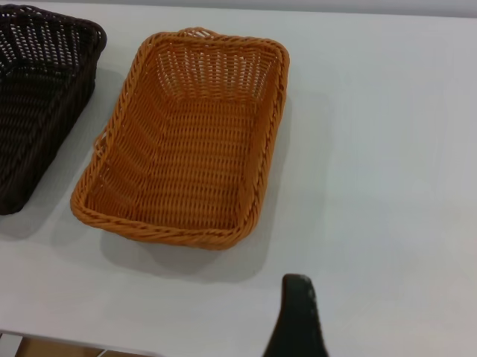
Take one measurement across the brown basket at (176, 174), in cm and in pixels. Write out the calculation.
Actual size: about 19.0 cm
Edge pixels: (110, 119), (271, 155)
Size in pixels = sqrt((271 - 110)^2 + (155 - 119)^2) = 165 px
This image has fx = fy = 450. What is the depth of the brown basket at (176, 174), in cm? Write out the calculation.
Depth = focal length * actual size / size in pixels = 450 * 19.0 / 165 = 51.8 cm
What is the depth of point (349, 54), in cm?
65.5
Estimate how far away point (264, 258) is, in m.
0.50
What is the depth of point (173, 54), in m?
0.59
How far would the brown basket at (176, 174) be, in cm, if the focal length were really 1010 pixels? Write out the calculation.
Depth = focal length * actual size / size in pixels = 1010 * 19.0 / 165 = 116.3 cm
